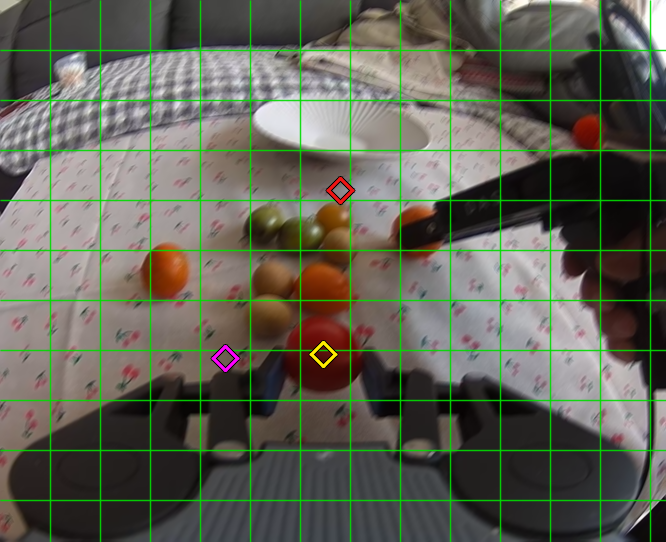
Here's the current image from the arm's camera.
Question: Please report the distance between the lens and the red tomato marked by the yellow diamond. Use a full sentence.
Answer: From the lens, the red tomato marked by the yellow diamond is about 5.1 inches away.

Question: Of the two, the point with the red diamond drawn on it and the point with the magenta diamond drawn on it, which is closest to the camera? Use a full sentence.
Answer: Checking the point with the red diamond drawn on it against the point with the magenta diamond drawn on it, the one with less depth is the point with the magenta diamond drawn on it.

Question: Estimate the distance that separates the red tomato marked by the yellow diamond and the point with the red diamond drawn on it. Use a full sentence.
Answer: Straight-line distance, the red tomato marked by the yellow diamond to the point with the red diamond drawn on it: 8.7 inches.

